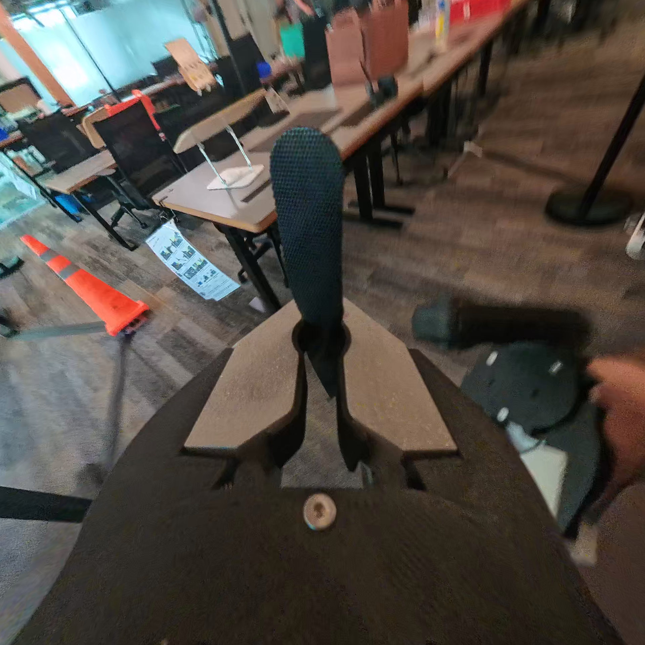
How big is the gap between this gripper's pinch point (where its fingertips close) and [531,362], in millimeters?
146

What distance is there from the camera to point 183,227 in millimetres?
2798

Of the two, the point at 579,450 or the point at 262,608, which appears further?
the point at 579,450

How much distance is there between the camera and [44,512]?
3.188ft

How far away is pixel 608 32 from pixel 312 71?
11.482ft

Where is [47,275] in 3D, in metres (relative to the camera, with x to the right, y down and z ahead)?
(-2.935, -0.497, 2.892)

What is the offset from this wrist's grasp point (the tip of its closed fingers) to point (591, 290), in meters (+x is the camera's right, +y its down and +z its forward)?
(1.281, -0.139, 1.135)

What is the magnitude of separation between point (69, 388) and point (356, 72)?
2.58 m

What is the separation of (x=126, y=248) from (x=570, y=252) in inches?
145.06

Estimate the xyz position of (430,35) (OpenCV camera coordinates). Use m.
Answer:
(0.789, -2.096, 1.976)

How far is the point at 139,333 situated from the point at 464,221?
7.775ft

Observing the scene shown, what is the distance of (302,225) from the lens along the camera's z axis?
0.07 meters

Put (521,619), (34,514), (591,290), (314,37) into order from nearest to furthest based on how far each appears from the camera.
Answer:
(521,619) → (34,514) → (591,290) → (314,37)

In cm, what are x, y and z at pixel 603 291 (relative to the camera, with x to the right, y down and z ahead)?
(131.5, -14.5, 126.5)

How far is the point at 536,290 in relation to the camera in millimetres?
1356

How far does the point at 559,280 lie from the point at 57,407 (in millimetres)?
2923

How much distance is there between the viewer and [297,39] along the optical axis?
10.937ft

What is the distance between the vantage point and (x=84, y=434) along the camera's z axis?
1481 millimetres

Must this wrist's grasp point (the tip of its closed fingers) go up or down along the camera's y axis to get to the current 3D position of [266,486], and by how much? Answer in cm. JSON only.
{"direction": "down", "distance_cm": 4.9}

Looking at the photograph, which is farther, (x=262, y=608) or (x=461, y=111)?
(x=461, y=111)

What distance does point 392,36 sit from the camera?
147.4 cm

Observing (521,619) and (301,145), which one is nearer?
(521,619)

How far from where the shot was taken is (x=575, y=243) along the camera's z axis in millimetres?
1474

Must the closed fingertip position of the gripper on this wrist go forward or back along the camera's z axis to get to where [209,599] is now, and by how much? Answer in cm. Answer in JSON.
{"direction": "back", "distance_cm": 11.2}

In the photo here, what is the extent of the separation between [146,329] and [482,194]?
8.480ft

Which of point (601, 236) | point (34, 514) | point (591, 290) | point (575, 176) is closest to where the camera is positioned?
point (34, 514)

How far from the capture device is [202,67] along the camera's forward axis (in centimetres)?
313.2
